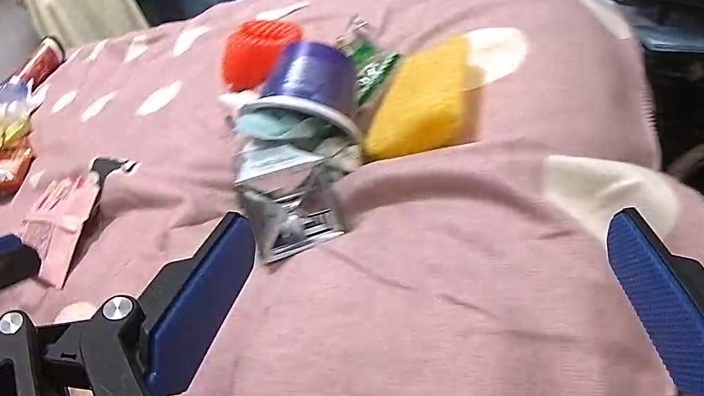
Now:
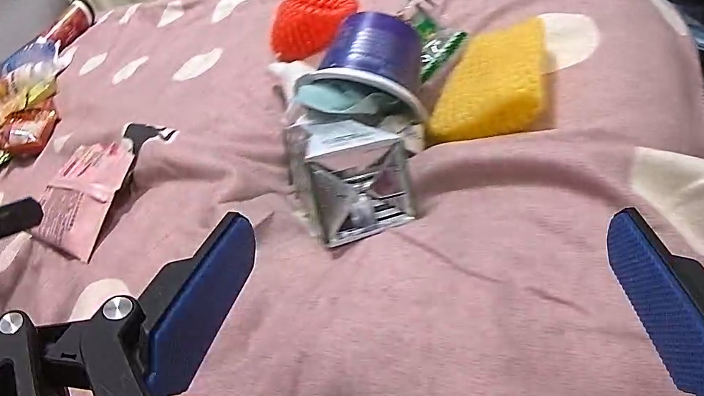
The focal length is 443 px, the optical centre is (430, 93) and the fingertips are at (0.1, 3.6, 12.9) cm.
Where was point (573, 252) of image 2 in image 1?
[485, 260]
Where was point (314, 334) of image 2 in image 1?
[248, 340]
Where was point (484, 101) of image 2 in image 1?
[409, 119]
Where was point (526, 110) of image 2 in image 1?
[446, 126]
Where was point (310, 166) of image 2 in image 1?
[240, 189]
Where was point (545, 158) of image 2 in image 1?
[460, 171]
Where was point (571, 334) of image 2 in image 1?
[480, 337]
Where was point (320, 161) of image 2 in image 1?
[250, 185]
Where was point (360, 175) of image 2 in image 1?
[288, 195]
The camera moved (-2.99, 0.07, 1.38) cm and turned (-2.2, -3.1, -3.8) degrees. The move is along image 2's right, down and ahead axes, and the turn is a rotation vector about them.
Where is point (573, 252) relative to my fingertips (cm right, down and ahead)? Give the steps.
Same point in image 1: (485, 260)
Lens distortion: too large to triangulate
Depth by eye ≈ 16.4 cm
Right of the camera ≈ 5.8 cm
Down from the camera ≈ 6.4 cm
From the fingertips = (right, down, depth) − fingertips = (5.8, 6.4, 16.4) − (0.1, 3.6, 12.9) = (5.7, 2.8, 3.5) cm
Between the fingers? no
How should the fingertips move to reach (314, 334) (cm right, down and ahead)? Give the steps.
Same point in image 1: (248, 340)
Lens distortion: too large to triangulate
Depth by eye ≈ 14.5 cm
Right of the camera ≈ -4.4 cm
Down from the camera ≈ 9.1 cm
From the fingertips = (right, down, depth) − fingertips = (-4.4, 9.1, 14.5) − (0.1, 3.6, 12.9) = (-4.5, 5.5, 1.6) cm
Between the fingers? no
